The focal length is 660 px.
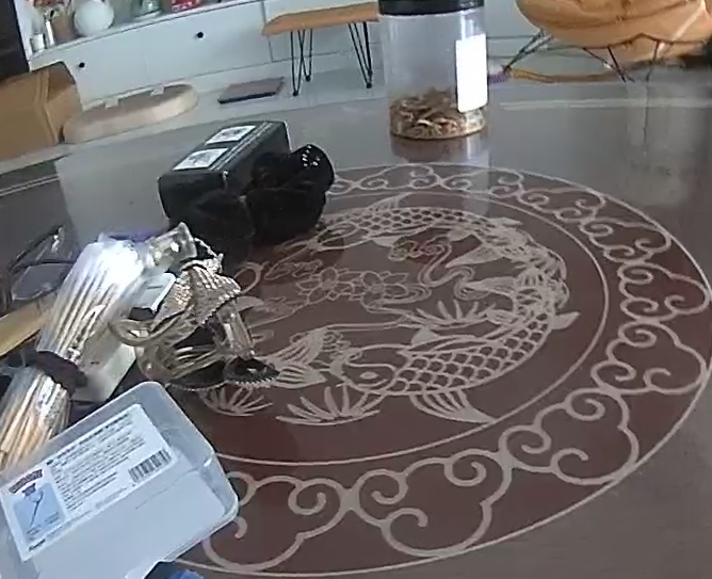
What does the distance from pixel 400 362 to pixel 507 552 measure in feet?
0.36

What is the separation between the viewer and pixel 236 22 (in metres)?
2.70

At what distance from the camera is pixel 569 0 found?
1922mm

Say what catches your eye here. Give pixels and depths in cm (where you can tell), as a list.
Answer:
- clear plastic box (102, 501)
- small black box (217, 166): 43.5 cm
- tall clear jar (434, 62)

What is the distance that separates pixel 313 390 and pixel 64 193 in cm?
40.3

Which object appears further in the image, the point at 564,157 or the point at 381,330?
the point at 564,157

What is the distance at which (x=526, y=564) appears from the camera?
7.51 inches

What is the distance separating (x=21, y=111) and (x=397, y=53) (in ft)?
8.70

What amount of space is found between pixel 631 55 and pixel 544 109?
1464 mm

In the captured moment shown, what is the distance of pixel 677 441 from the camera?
22.2 cm

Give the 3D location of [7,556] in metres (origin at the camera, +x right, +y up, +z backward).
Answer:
(-0.120, -0.081, -0.184)

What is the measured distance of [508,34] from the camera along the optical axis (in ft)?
8.77

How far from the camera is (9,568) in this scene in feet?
0.59

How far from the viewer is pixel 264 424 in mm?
266

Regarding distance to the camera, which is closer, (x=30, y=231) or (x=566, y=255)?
(x=566, y=255)

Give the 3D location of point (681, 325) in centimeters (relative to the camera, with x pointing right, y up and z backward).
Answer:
(15.0, -1.4, -27.9)

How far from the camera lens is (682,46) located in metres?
1.74

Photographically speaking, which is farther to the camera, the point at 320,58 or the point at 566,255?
the point at 320,58
